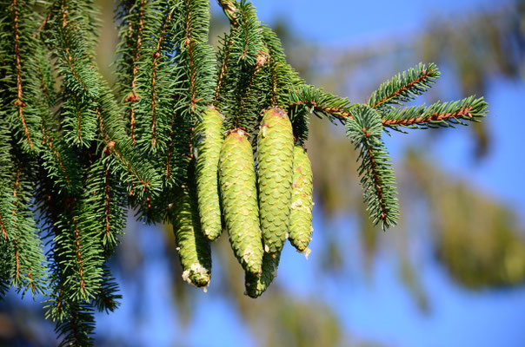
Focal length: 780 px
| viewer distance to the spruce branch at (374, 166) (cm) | 64.4 |
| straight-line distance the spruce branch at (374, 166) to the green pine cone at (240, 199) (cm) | 11.5 |
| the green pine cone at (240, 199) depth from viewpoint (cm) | 63.1 |
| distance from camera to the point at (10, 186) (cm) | 70.7 |
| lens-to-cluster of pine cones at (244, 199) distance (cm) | 63.1 |
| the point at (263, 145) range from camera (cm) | 64.8 |
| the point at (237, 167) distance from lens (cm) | 64.1 |
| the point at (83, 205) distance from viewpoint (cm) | 69.5 |
